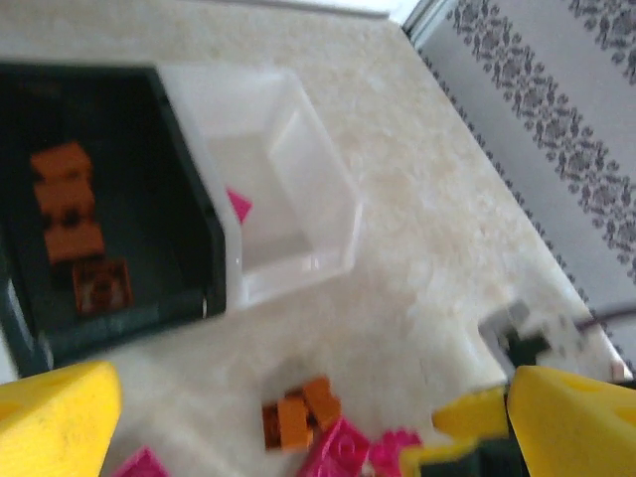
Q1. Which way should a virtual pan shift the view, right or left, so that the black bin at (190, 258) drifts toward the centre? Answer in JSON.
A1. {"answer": "left"}

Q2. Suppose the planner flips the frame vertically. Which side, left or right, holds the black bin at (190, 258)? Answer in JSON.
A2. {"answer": "left"}

